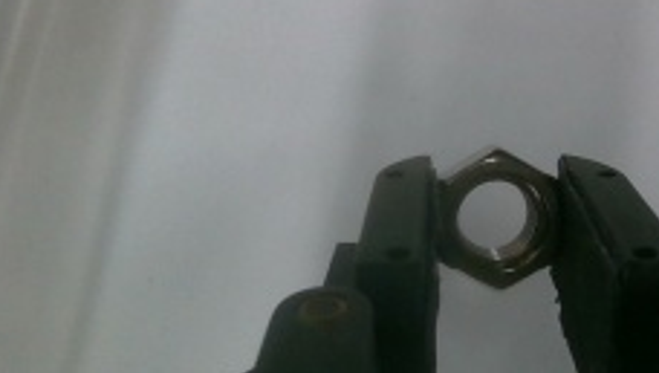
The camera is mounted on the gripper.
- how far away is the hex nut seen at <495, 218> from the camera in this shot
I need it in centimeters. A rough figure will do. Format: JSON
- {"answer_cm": 14}
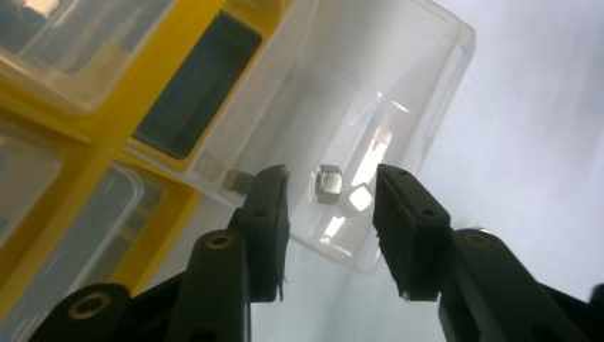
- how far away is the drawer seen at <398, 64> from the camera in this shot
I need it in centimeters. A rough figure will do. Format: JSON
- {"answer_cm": 24}
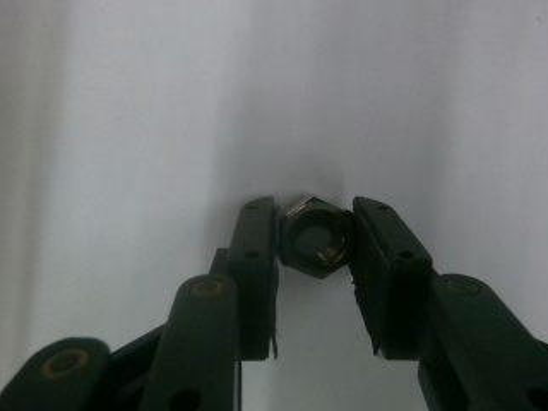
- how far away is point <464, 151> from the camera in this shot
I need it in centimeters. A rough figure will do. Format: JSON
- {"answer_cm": 11}
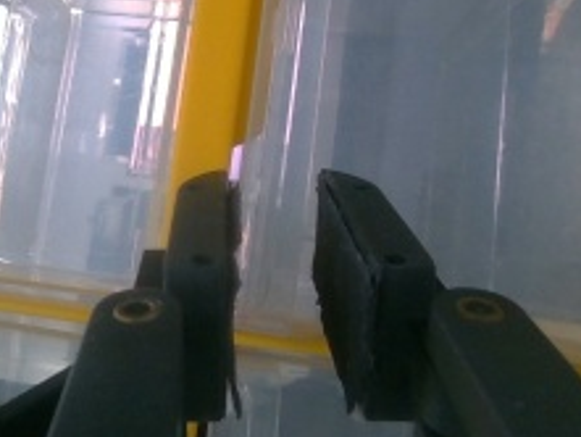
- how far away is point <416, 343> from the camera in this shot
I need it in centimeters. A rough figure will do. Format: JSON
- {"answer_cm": 8}
